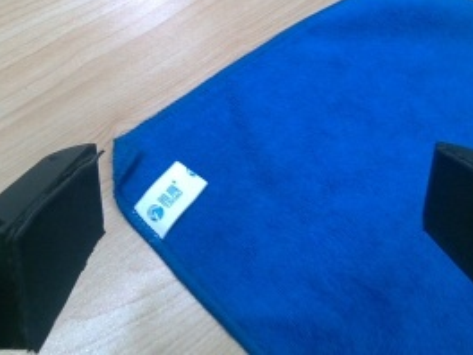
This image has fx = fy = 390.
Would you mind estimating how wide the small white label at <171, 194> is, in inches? around 0.8 inches
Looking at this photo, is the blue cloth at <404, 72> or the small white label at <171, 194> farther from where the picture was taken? the blue cloth
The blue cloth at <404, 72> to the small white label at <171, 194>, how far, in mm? around 171 millimetres
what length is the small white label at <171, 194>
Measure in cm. around 3.4 centimetres
